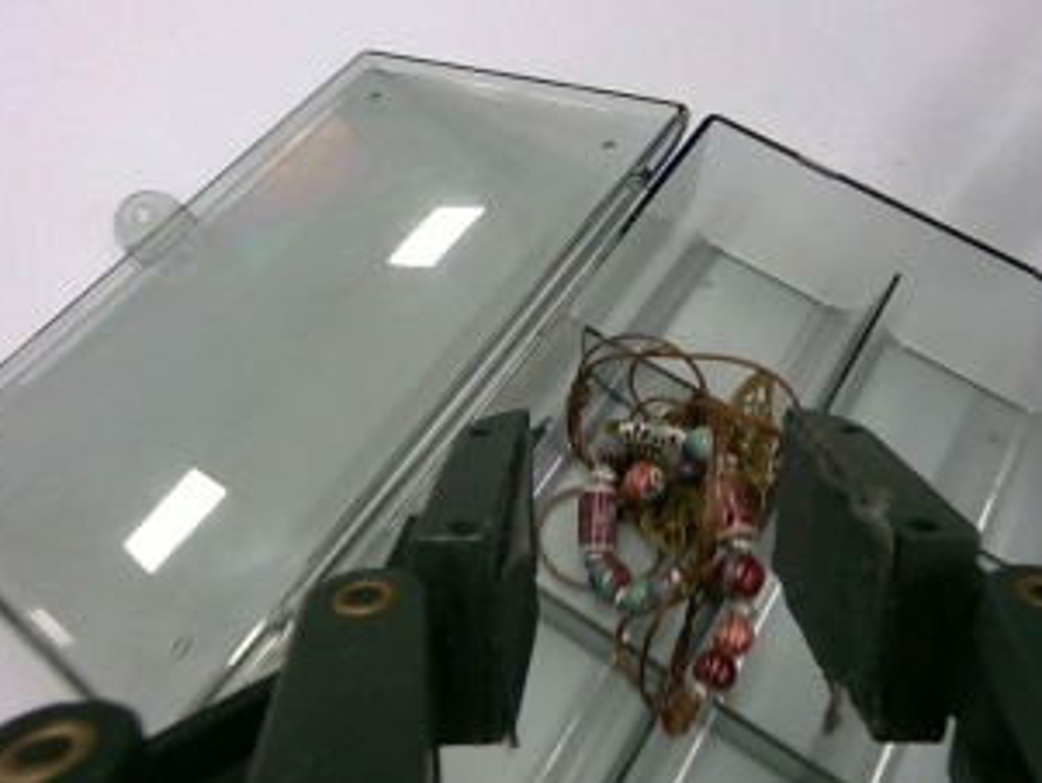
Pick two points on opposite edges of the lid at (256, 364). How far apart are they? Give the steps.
Physical size ≈ 21.5 cm
Opposite edges: (19, 622), (519, 79)
Size in the image = sqrt((519 - 19)^2 + (622 - 79)^2) = 738 px
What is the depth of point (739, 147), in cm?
19.1
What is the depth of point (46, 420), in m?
0.20
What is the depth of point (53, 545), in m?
0.18
